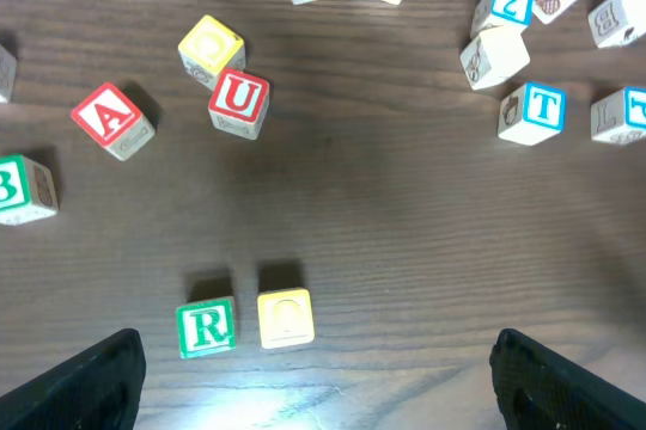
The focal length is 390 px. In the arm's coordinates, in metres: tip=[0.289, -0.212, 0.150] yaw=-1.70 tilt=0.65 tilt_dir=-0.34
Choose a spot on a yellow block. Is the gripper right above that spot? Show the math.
Yellow block: pixel (286, 326)
Spot straight below the gripper: (276, 313)
Error right in the image: about 0.006 m
Error up in the image: about -0.007 m
Image right, in the arm's axes = (cos(yaw), sin(yaw)) = (cos(-1.70), sin(-1.70)) = (-0.129, -0.992)
Image up, in the arm's axes = (-sin(yaw), cos(yaw)) = (0.992, -0.129)
Move = error right * image right + error up * image up = 0.006 * (-0.129, -0.992) + (-0.007) * (0.992, -0.129) = (-0.008, -0.005) m
New position = tip + move = (0.289, -0.212) + (-0.008, -0.005) = (0.281, -0.217) m
Length of the move = sqrt((-0.008)^2 + (-0.005)^2) = 0.009 m
Lined up (within 0.02 m)? 0.009 < 0.02, so yes
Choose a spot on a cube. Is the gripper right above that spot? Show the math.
Cube: pixel (109, 117)
Spot straight below the gripper: (276, 313)
Error right in the image: about -0.100 m
Error up in the image: about 0.110 m
Image right, in the arm's axes = (cos(yaw), sin(yaw)) = (cos(-1.70), sin(-1.70)) = (-0.129, -0.992)
Image up, in the arm's axes = (-sin(yaw), cos(yaw)) = (0.992, -0.129)
Move = error right * image right + error up * image up = -0.100 * (-0.129, -0.992) + 0.110 * (0.992, -0.129) = (0.122, 0.085) m
New position = tip + move = (0.289, -0.212) + (0.122, 0.085) = (0.411, -0.127) m
Length of the move = sqrt(0.122^2 + 0.085^2) = 0.149 m
Lined up (within 0.02 m)? 0.149 >= 0.02, so no
